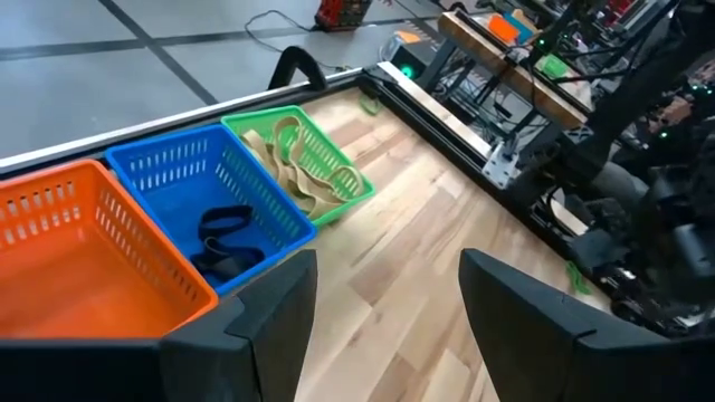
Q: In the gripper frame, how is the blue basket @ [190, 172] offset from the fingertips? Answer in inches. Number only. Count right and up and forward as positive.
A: (-7.2, -1.6, 10.2)
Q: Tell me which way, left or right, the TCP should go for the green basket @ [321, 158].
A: left
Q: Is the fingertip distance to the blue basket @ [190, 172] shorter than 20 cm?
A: nope
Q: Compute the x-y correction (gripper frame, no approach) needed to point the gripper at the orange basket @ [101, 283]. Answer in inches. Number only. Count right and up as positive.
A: (-8.2, -3.8)
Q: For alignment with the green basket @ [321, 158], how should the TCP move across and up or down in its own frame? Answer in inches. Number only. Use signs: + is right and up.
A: (-2.3, -1.7)
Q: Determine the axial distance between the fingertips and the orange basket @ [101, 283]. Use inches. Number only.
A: 5.5
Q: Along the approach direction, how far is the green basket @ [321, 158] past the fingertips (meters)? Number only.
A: 0.343
